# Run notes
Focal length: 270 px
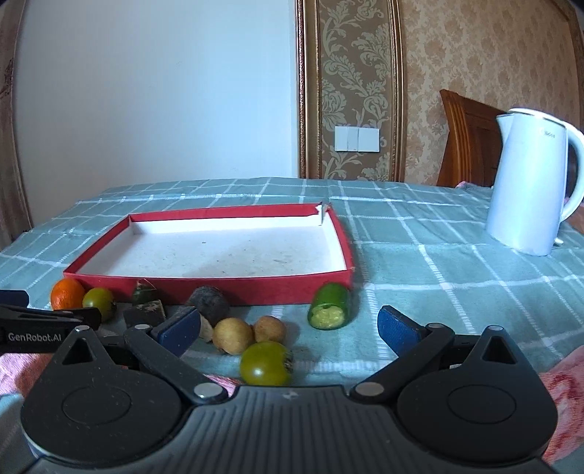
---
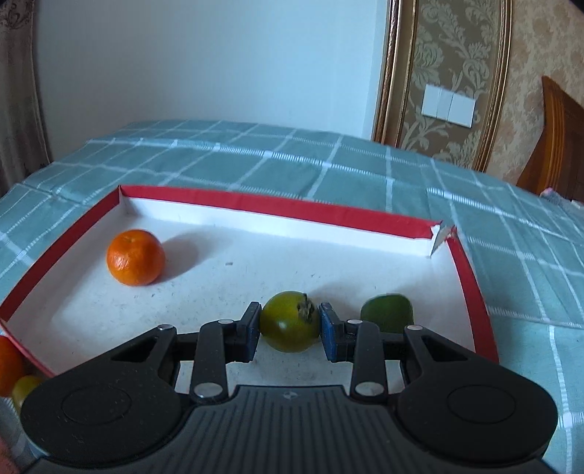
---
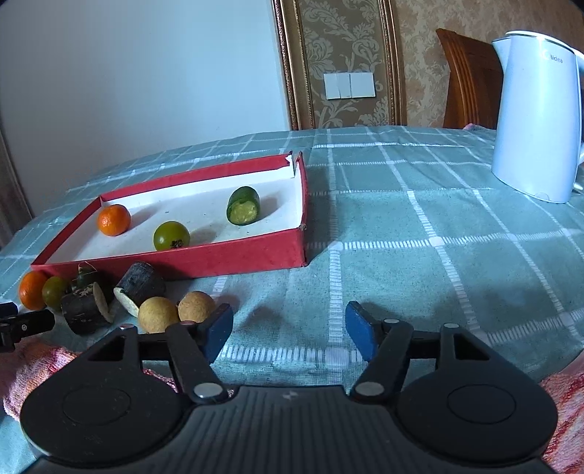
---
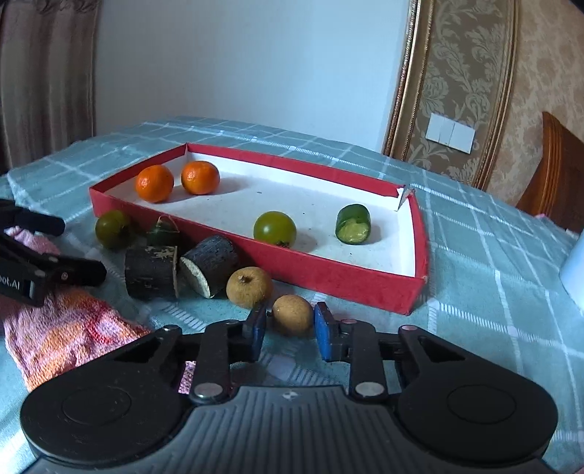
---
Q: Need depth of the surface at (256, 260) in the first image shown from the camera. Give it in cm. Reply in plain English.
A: 32.5 cm.
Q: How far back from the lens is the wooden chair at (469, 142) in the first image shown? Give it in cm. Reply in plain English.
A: Approximately 92.8 cm.
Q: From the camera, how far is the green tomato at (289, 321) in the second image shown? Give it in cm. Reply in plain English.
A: Approximately 12.3 cm.
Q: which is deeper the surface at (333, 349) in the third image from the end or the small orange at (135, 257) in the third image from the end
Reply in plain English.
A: I think the small orange at (135, 257) in the third image from the end.
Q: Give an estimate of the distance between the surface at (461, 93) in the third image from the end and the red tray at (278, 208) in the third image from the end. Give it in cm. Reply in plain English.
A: About 72.1 cm, straight-line.
